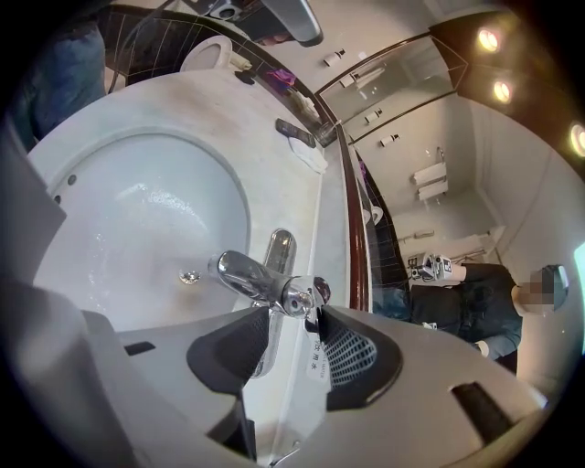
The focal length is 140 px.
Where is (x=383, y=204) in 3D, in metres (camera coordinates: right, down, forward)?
(1.089, -0.374, 1.487)

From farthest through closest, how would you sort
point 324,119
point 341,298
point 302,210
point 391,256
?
point 391,256 → point 324,119 → point 302,210 → point 341,298

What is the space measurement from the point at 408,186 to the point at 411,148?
1.395ft

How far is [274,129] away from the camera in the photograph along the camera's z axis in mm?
398

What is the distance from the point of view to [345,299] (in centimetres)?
21.8

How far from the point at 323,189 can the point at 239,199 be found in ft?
0.992

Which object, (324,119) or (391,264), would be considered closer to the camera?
(324,119)

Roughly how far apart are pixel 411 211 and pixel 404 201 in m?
0.204

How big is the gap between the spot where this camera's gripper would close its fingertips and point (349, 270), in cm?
17.6

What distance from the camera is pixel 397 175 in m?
1.152

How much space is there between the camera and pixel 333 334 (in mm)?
73

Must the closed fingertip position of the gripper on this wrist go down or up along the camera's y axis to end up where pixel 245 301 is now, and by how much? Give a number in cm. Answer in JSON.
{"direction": "down", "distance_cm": 4.9}

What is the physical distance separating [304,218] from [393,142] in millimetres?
1272

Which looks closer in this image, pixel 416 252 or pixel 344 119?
pixel 344 119

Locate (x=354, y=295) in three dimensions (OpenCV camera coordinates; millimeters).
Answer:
(100, 101, 208)

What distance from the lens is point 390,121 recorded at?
794 mm

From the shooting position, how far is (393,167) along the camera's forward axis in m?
1.103

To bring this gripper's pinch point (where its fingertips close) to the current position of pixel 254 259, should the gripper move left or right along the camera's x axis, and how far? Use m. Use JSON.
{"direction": "left", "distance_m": 0.061}

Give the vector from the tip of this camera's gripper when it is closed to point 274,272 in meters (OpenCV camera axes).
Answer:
(-0.016, -0.007, 0.057)

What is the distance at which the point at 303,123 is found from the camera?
611 mm

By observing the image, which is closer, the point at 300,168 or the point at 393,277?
the point at 300,168

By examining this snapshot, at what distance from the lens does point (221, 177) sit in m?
0.266

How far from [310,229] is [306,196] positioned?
0.106 meters

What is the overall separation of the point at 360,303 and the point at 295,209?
9.87 inches

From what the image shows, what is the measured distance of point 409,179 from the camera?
112.1cm

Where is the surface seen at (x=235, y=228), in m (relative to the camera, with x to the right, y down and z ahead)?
(-0.120, -0.012, 0.271)

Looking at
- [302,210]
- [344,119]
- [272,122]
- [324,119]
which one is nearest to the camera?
[302,210]
